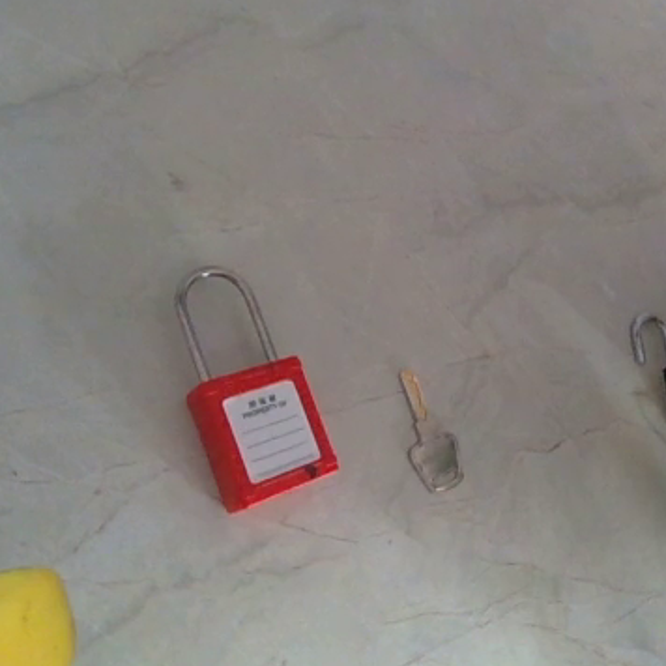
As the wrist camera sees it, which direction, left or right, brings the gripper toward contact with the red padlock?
left

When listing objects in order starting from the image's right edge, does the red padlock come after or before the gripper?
after

